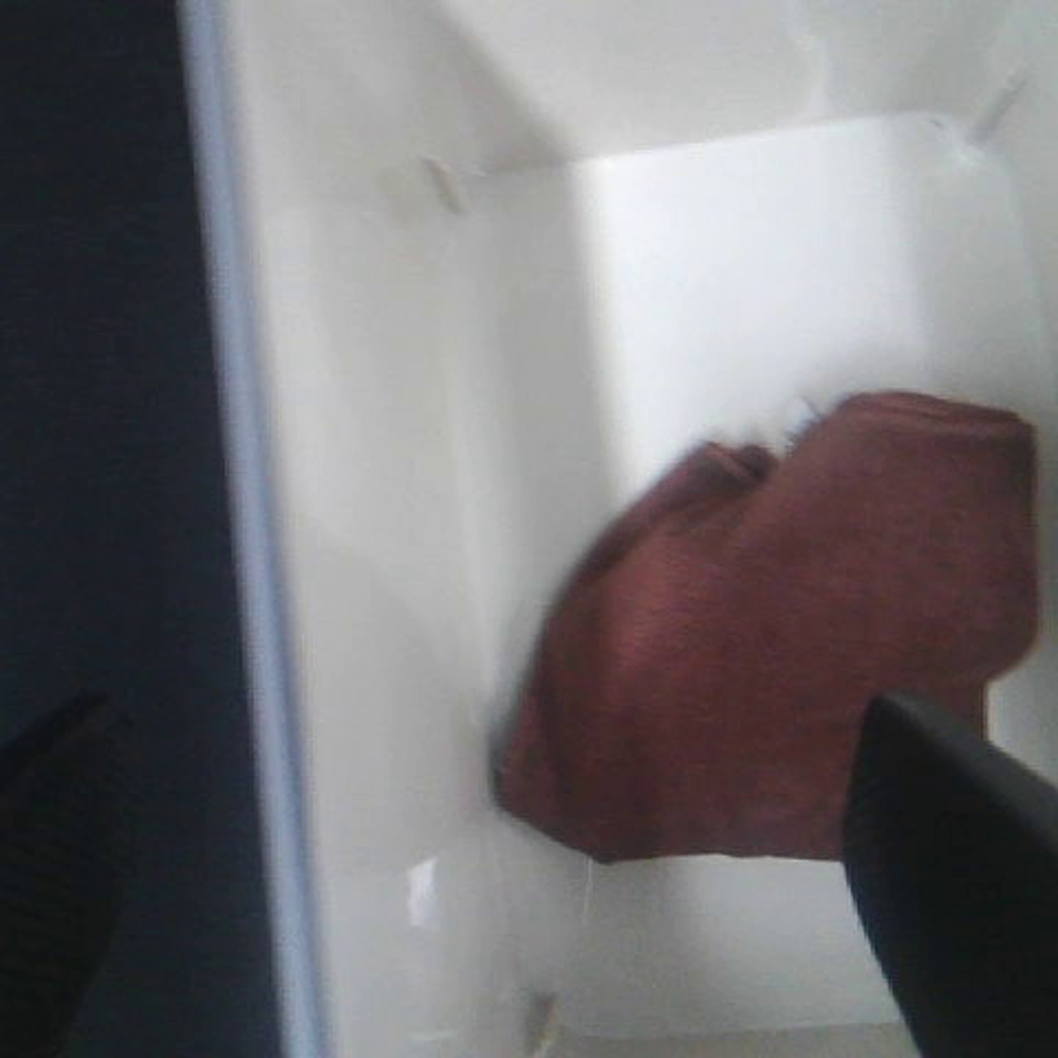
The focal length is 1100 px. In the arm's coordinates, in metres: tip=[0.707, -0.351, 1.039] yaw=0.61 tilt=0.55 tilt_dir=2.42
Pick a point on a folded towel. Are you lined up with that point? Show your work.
Folded towel: pixel (794, 627)
Where the gripper would land: (584, 708)
Offset right in the image ~ 0.072 m
Offset up in the image ~ 0.028 m
Image right, in the arm's axes = (cos(yaw), sin(yaw)) = (cos(0.61), sin(0.61)) = (0.820, 0.573)
Image up, in the arm's axes = (-sin(yaw), cos(yaw)) = (-0.573, 0.820)
Move = offset right * image right + offset up * image up = 0.072 * (0.820, 0.573) + 0.028 * (-0.573, 0.820) = (0.043, 0.064) m
Goal = tip + move = (0.707, -0.351) + (0.043, 0.064) = (0.750, -0.287) m
Distance to move = sqrt(0.043**2 + 0.064**2) = 0.077 m
Lined up (within 0.02 m)? 0.077 >= 0.02, so no
